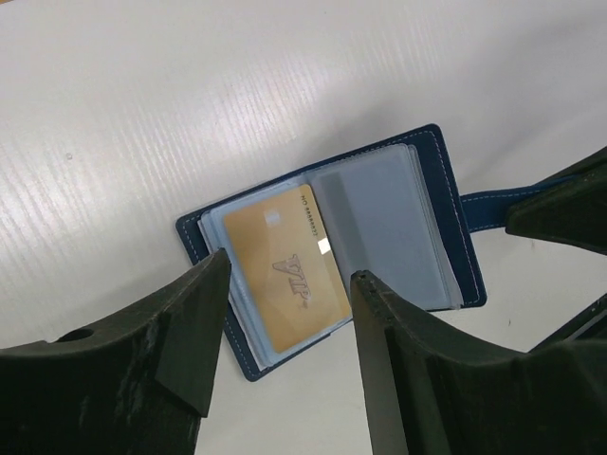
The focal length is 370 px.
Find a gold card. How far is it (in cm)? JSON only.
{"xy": [277, 234], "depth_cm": 20.8}
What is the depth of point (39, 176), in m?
0.173
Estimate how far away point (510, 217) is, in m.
0.178
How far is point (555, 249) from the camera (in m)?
0.317
